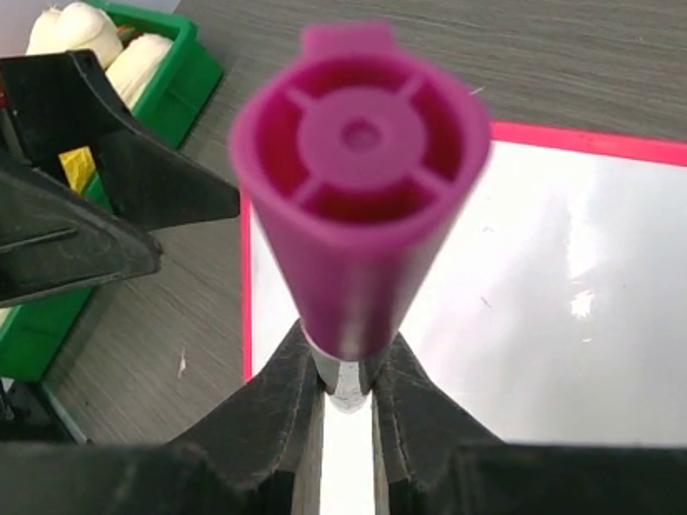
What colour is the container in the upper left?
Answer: The container is green.
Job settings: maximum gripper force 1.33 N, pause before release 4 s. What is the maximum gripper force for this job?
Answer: The maximum gripper force is 1.33 N.
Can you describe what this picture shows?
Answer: A dark gripper holds a marker-like object with a magenta end above a white board with a red edge, with another black gripper and a green bin of pale items on the left.
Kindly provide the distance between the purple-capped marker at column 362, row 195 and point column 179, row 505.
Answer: 2.5 cm.
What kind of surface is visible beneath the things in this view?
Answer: It is a grey-brown surface with a wood-grain look.
